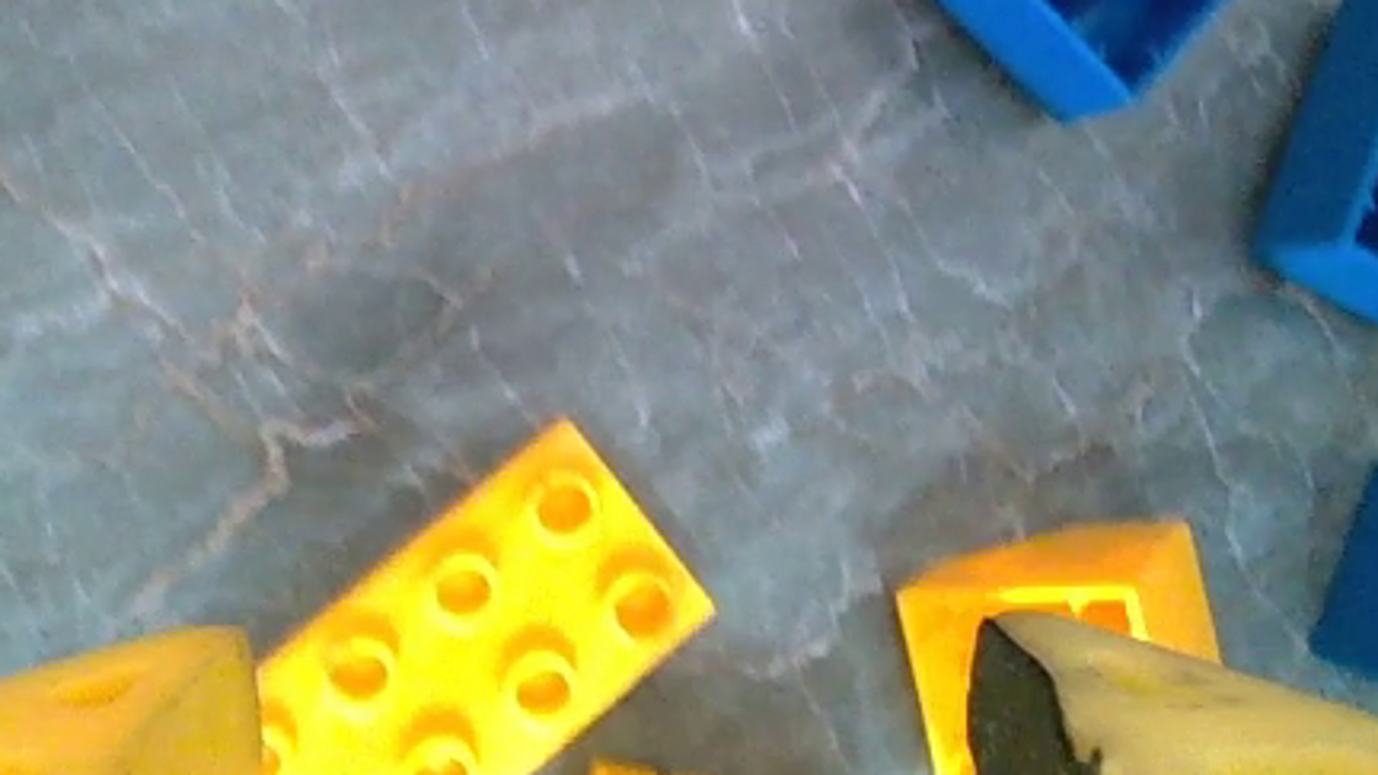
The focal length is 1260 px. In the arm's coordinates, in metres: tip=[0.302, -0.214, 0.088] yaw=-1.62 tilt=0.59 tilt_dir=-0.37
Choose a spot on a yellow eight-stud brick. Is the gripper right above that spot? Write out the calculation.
Yellow eight-stud brick: pixel (470, 680)
Going straight down, the gripper lands at: (501, 548)
Error right in the image ~ -0.004 m
Error up in the image ~ -0.016 m
Image right, in the arm's axes = (cos(yaw), sin(yaw)) = (cos(-1.62), sin(-1.62)) = (-0.049, -0.999)
Image up, in the arm's axes = (-sin(yaw), cos(yaw)) = (0.999, -0.049)
Move = error right * image right + error up * image up = -0.004 * (-0.049, -0.999) + (-0.016) * (0.999, -0.049) = (-0.016, 0.005) m
Goal = tip + move = (0.302, -0.214) + (-0.016, 0.005) = (0.286, -0.209) m
Length of the move = sqrt((-0.016)**2 + 0.005**2) = 0.017 m
Lined up (within 0.02 m)? 0.017 < 0.02, so yes
